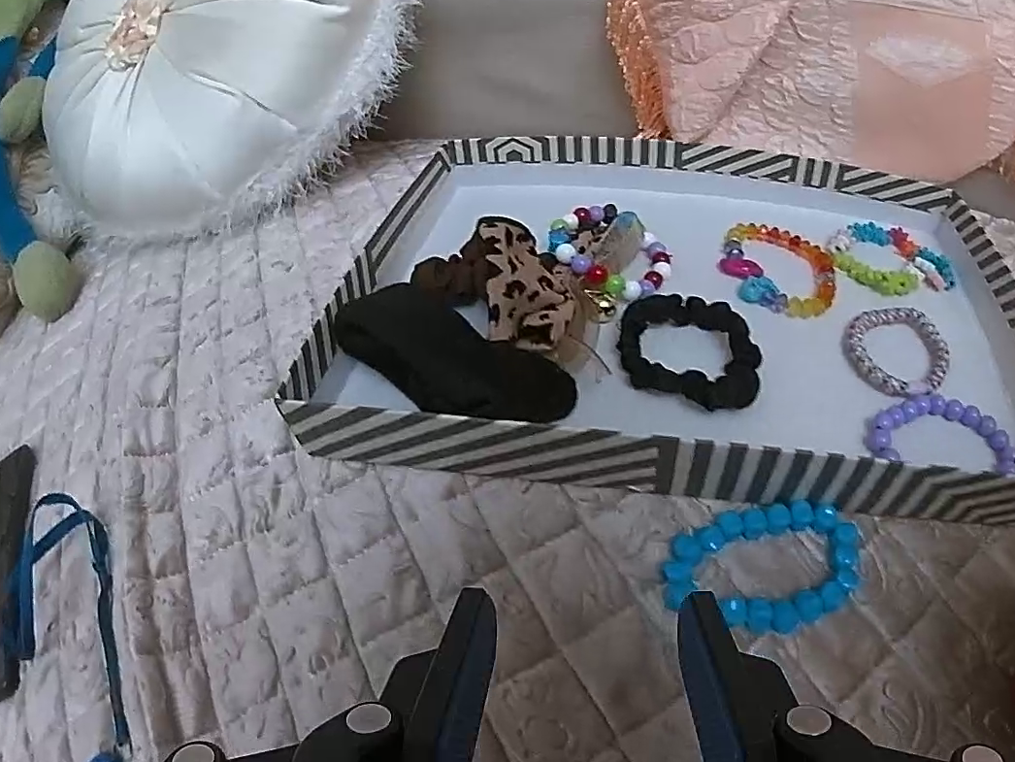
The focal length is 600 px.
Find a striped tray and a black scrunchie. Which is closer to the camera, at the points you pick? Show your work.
Striped tray: at (620, 456), depth ≈ 20.0 cm
Black scrunchie: at (734, 390), depth ≈ 23.2 cm
Depths: 20.0 < 23.2
Closer: striped tray
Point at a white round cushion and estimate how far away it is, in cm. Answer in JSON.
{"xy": [232, 31], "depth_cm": 26.9}
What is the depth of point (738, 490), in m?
0.206
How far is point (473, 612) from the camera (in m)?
0.107
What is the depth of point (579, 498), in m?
0.219
